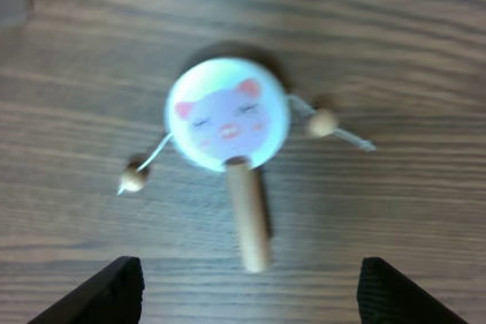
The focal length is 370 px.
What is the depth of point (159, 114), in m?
0.167
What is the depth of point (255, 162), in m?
0.163
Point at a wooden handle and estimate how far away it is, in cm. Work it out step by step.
Pixel: (243, 180)
Opposite edges: (236, 217), (264, 212)
Size in the image = sqrt((264 - 236)^2 + (217 - 212)^2) = 28 px
Physical size ≈ 1.3 cm
Distance from the camera = focal length * physical size / size in the image = 370 * 1.3 / 28 = 17.2 cm
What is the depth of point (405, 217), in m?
0.183
